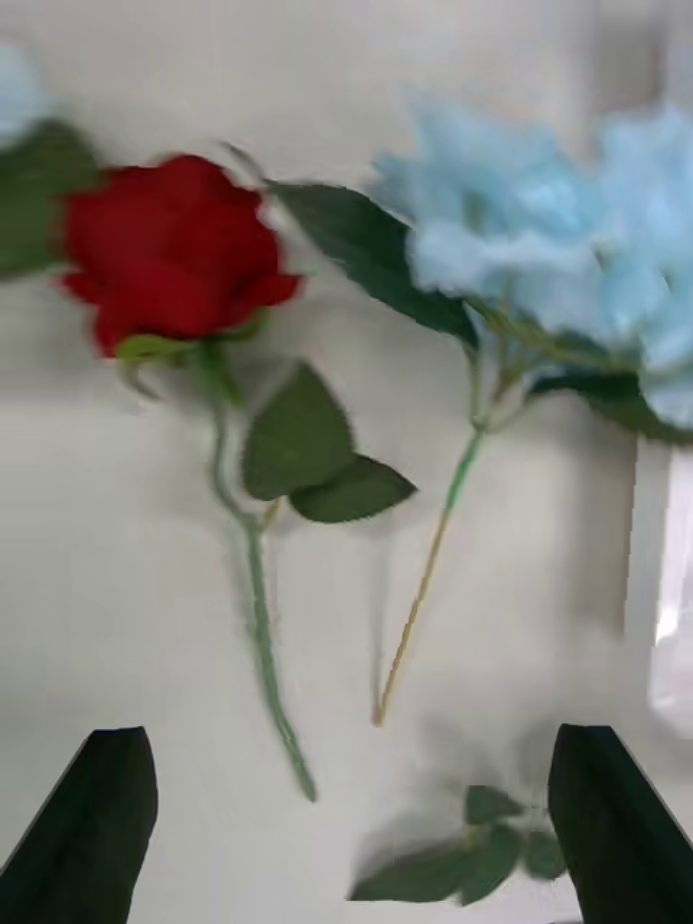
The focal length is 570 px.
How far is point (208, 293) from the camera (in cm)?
19.9
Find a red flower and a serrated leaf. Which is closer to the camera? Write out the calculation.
Red flower: pixel (184, 249), depth ≈ 19.1 cm
Serrated leaf: pixel (364, 485), depth ≈ 23.0 cm
Depths: 19.1 < 23.0
Closer: red flower
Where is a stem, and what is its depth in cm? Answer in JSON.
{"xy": [472, 448], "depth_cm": 27.3}
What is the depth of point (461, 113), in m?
0.155
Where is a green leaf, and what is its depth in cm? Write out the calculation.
Location: (302, 435)
Edges: (243, 471), (338, 406)
Size in the image = √((338 − 243)² + (471 − 406)²) = 115 px
Actual size ≈ 4.2 cm
Distance from the camera = focal length × actual size ÷ size in the image = 570 × 4.2 ÷ 115 = 20.8 cm
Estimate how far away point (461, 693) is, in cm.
30.4
